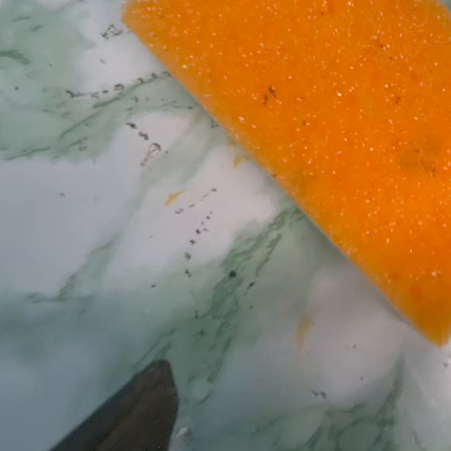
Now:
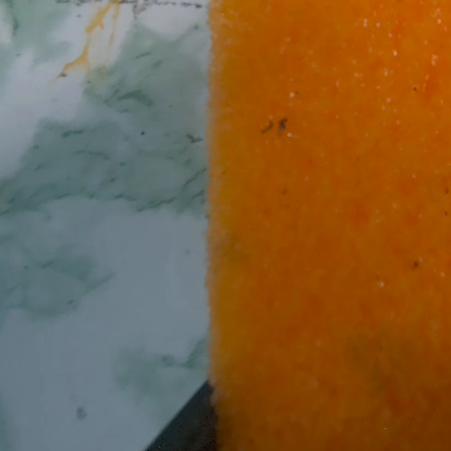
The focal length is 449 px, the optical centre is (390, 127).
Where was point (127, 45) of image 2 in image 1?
[3, 9]
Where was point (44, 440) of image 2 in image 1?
out of view
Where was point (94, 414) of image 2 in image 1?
out of view
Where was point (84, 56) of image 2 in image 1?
out of view
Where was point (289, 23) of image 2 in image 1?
out of view
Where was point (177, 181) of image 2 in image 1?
[55, 132]
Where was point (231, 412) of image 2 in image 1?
moved
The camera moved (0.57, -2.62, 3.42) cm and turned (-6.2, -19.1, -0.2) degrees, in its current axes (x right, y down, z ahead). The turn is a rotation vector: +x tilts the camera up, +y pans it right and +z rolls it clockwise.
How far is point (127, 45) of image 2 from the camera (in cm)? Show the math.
In image 1: (3, 9)
Lens distortion: small, but non-square pixels can throw off triangulation
Depth by eye ≈ 11.4 cm
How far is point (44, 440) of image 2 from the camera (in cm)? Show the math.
In image 1: out of view, so can't triangulate
Depth by eye ≈ 11.0 cm
